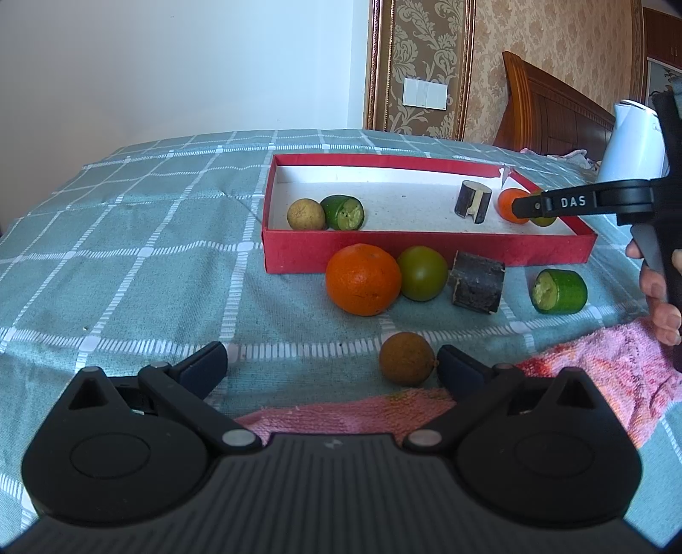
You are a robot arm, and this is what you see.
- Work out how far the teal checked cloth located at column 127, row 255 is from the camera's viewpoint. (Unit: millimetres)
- I'd say 225 millimetres.
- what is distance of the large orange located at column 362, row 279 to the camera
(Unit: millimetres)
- Around 167 millimetres.
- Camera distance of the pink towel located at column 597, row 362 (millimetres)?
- Roughly 127 millimetres from the viewpoint.
